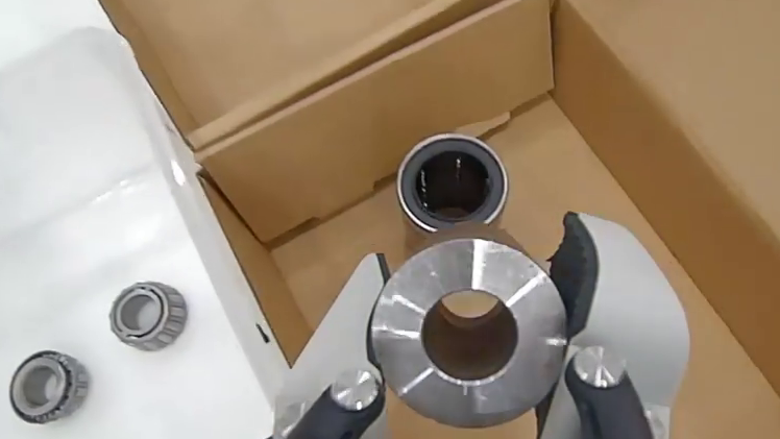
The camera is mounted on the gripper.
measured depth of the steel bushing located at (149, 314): 277 millimetres
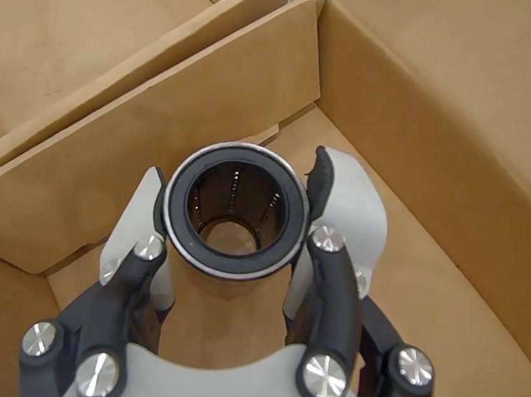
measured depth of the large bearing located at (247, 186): 121 millimetres
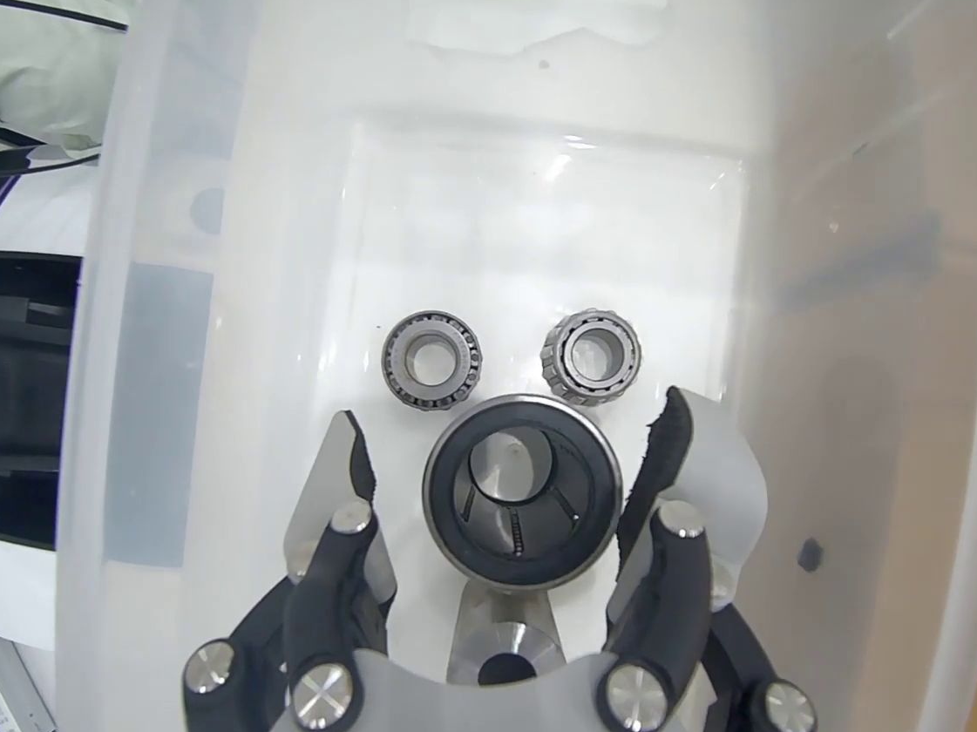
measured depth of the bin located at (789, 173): 145 millimetres
